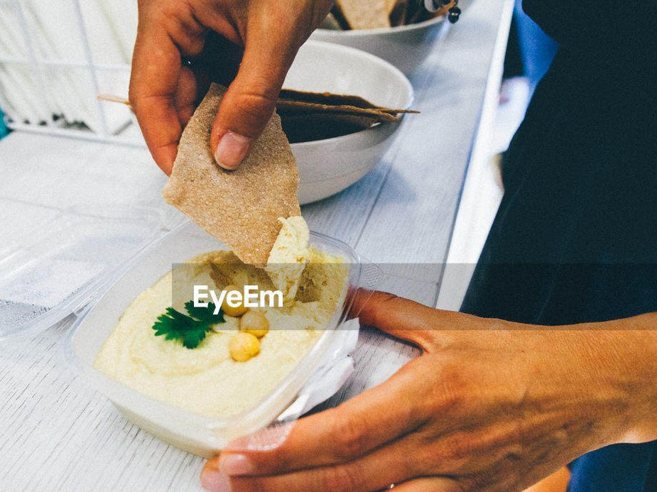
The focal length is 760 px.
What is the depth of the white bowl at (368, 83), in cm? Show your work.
Opposite edges: (310, 39), (310, 203)
Physical size ≈ 9.9 cm
Apparent size = 203 − 39 = 164 px
Depth = focal length × physical size ÷ apparent size = 760 × 9.9 ÷ 164 = 45.9 cm
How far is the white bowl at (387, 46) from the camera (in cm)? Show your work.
Opposite edges: (310, 39), (446, 25)
Physical size ≈ 9.9 cm
Apparent size = √((446 − 310)² + (39 − 25)²) = 137 px
Depth = focal length × physical size ÷ apparent size = 760 × 9.9 ÷ 137 = 54.9 cm
